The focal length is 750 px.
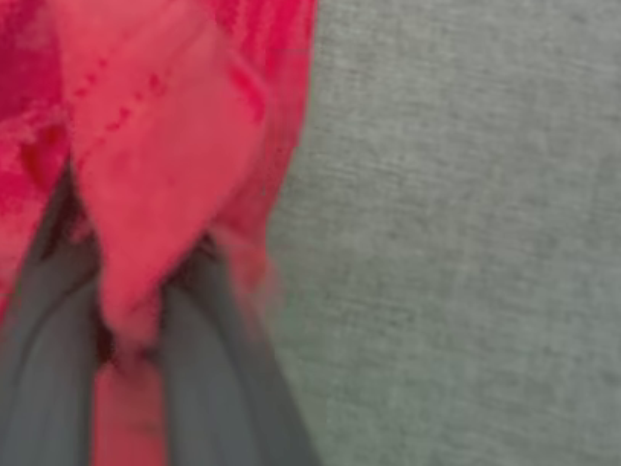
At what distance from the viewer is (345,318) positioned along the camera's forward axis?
154 millimetres

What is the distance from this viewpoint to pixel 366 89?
0.158 m

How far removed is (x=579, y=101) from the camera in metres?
0.166

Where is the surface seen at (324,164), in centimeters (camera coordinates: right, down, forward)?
(0.3, -1.4, 15.5)

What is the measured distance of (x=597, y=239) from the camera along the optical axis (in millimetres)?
163

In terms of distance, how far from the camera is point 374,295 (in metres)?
0.155

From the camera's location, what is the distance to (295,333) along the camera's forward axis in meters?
0.152

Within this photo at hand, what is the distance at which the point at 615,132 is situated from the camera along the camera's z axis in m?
0.166

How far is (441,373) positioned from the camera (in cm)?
15.6

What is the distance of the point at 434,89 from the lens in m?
0.161
